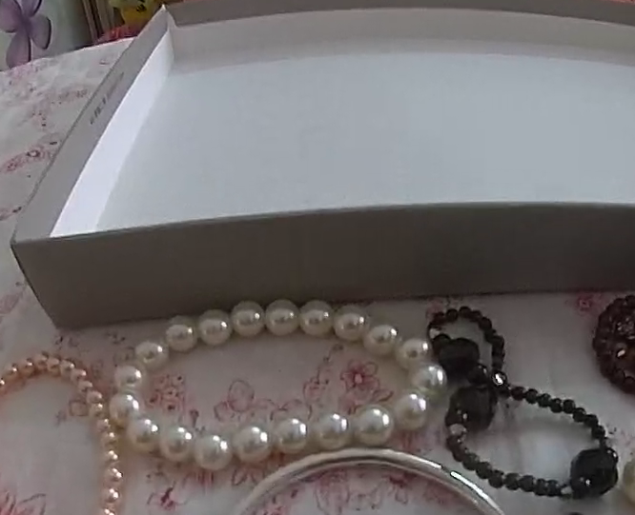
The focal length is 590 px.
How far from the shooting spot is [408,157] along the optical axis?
0.22m

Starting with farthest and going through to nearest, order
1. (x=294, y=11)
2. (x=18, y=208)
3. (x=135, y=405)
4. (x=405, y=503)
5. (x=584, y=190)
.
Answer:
(x=294, y=11) → (x=18, y=208) → (x=584, y=190) → (x=135, y=405) → (x=405, y=503)

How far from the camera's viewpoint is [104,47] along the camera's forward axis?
0.37 metres

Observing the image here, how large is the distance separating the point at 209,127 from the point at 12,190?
0.303 feet

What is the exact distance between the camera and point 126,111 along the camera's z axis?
0.794ft

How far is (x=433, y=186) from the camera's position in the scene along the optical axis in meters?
0.20

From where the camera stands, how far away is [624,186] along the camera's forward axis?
0.20 meters

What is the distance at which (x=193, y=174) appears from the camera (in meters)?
0.22

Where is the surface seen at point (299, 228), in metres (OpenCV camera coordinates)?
(-0.004, -0.007, 0.144)

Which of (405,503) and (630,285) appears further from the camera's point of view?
(630,285)

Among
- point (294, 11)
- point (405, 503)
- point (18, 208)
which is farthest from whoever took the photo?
point (294, 11)

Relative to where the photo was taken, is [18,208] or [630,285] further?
[18,208]

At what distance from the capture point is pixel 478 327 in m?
0.15

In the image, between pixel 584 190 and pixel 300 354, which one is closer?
pixel 300 354

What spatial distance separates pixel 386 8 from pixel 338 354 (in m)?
0.23

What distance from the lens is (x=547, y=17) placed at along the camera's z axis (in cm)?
30.0

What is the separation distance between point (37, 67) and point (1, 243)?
0.21 metres

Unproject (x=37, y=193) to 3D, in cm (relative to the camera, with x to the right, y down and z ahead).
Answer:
(-8.5, -2.3, 16.6)

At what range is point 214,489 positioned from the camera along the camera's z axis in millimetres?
126

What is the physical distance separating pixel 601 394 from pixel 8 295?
19.0cm

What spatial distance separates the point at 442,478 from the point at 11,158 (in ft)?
0.82

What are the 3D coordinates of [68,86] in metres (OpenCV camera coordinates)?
(-0.150, -0.109, 0.323)

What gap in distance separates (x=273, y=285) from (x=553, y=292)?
8.1 cm
